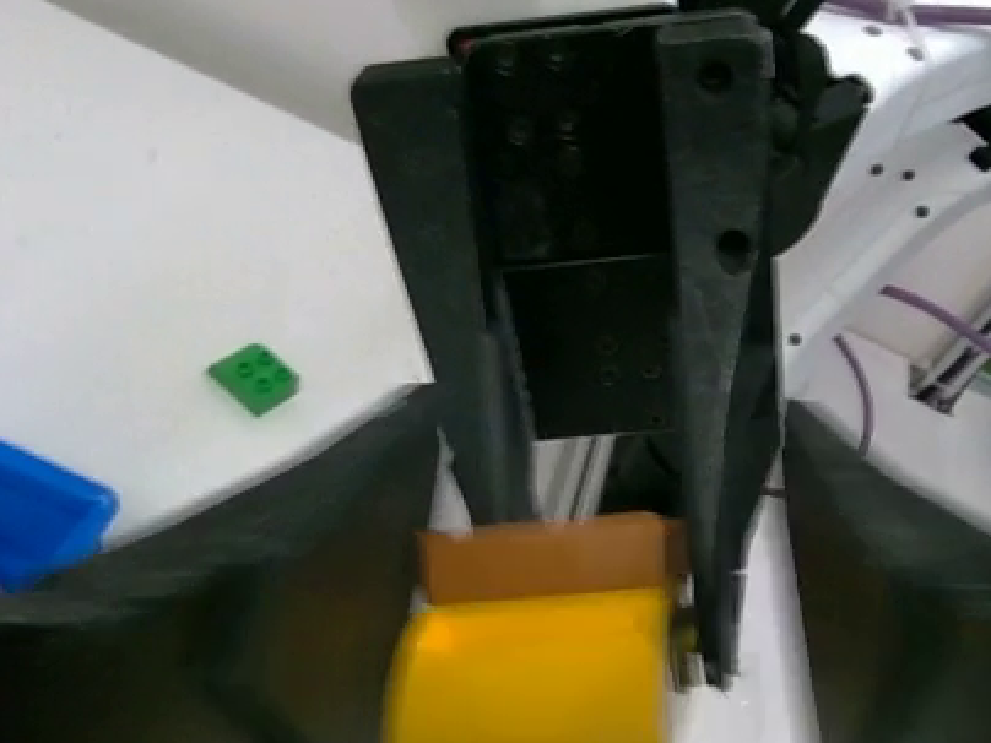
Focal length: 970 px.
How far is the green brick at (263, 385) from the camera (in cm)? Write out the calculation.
True span ≈ 4.6 cm
Edges: (232, 354), (283, 404)
Span in the image = √((283 − 232)² + (404 − 354)²) = 71 px
Distance = focal length × true span ÷ span in the image = 970 × 4.6 ÷ 71 = 62.8 cm
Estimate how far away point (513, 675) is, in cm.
11.1
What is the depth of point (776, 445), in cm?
22.5
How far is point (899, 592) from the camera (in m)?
0.079
